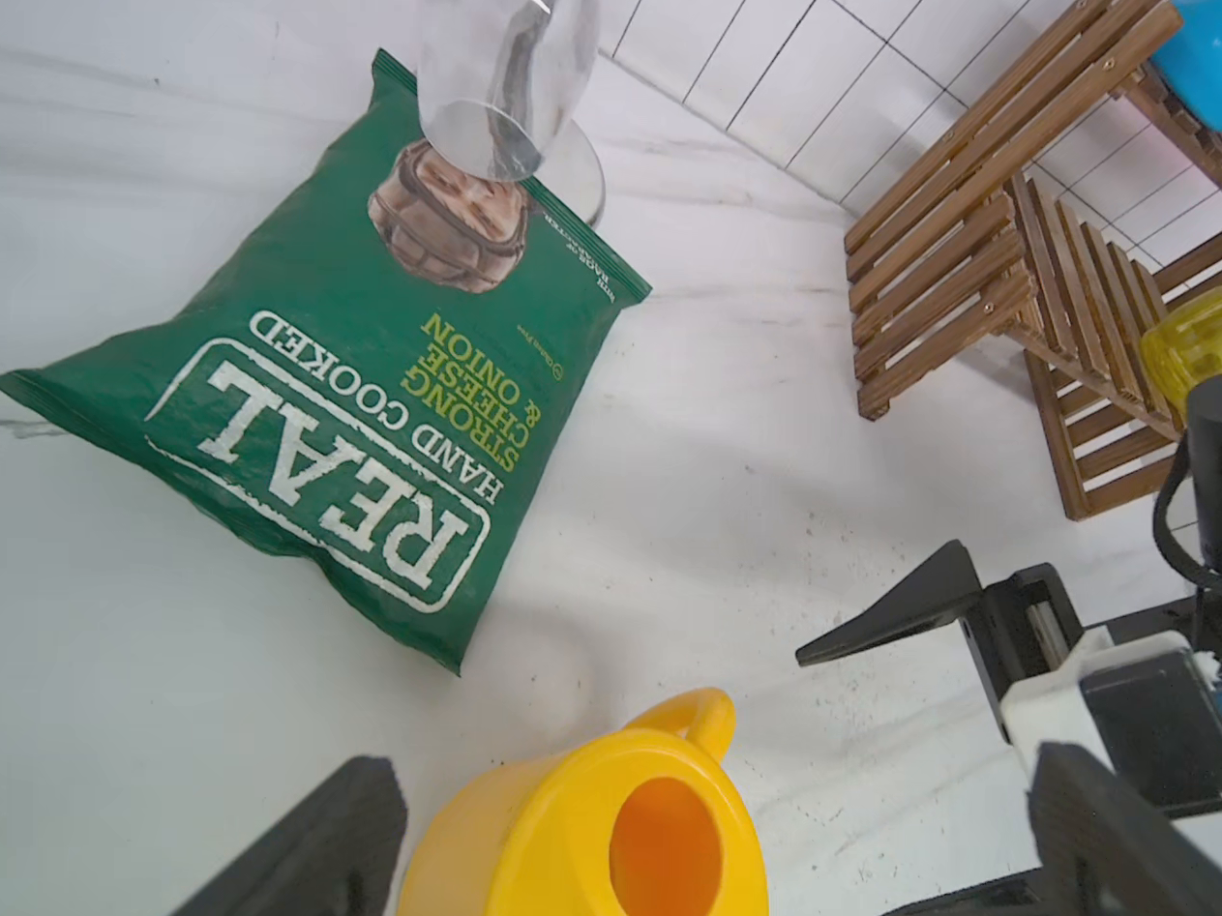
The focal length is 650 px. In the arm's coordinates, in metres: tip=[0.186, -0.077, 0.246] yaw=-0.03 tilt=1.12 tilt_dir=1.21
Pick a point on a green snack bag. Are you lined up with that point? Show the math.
Green snack bag: pixel (350, 396)
Where the gripper would land, going straight down: (371, 818)
Gap right in the picture ~ -0.051 m
Gap up in the picture ~ 0.144 m
Picture right, in the arm's axes = (cos(yaw), sin(yaw)) = (cos(-0.03), sin(-0.03)) = (1.000, -0.030)
Picture up, in the arm's axes = (-sin(yaw), cos(yaw)) = (0.030, 1.000)
Move = gap right * picture right + gap up * picture up = -0.051 * (1.000, -0.030) + 0.144 * (0.030, 1.000) = (-0.047, 0.146) m
New position = tip + move = (0.186, -0.077) + (-0.047, 0.146) = (0.139, 0.069) m
Length of the move = sqrt((-0.047)**2 + 0.146**2) = 0.153 m
Lined up (within 0.02 m)? 0.153 >= 0.02, so no
